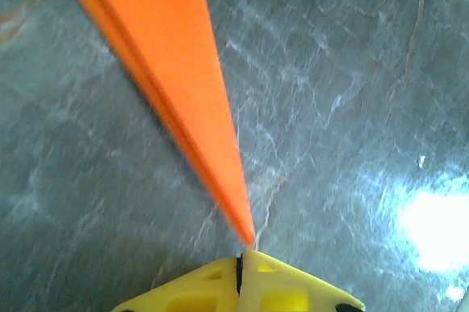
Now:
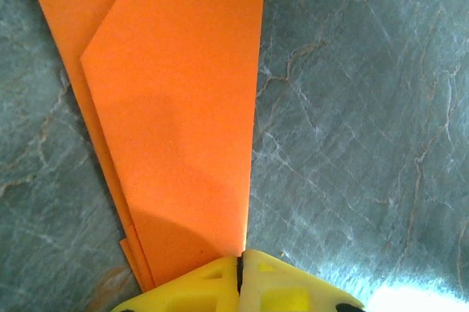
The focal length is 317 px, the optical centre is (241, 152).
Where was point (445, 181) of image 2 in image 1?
[463, 9]
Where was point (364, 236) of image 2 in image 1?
[344, 49]
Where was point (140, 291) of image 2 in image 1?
on the gripper
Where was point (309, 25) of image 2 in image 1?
out of view
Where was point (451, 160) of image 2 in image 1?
out of view
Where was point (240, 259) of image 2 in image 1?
on the gripper
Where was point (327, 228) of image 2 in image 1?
[289, 29]
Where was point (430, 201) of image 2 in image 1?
[440, 28]
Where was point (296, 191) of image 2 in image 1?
out of view
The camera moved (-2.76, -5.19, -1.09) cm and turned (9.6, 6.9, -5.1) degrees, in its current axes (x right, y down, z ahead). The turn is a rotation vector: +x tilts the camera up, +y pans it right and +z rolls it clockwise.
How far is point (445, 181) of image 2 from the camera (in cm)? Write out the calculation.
Match in image 1: (463, 9)
Lens distortion: small
Corrected for the turn = (463, 9) rotated by (-9.6, -6.9, 5.1) degrees = (409, 92)
Parallax in y = 92 - 181 = -89 px
Pixels from centre = 92 - 152 = -60 px
Depth = (focal length × move down - pixels from centre × move ahead) / parallax = (317 × (-5.19) - (-60) × (-1.09)) / (-89) = (-1645.23 - 65.4) / (-89) = -1710.63 / (-89) = 19.2 cm
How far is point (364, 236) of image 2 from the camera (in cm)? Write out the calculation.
Match in image 1: (344, 49)
Lens distortion: small
Corrected for the turn = (344, 49) rotated by (-9.6, -6.9, 5.1) degrees = (306, 115)
Parallax in y = 115 - 236 = -121 px
Pixels from centre = 115 - 152 = -37 px
Depth = (focal length × move down - pixels from centre × move ahead) / parallax = (317 × (-5.19) - (-37) × (-1.09)) / (-121) = (-1645.23 - 40.33) / (-121) = -1685.56 / (-121) = 13.9 cm
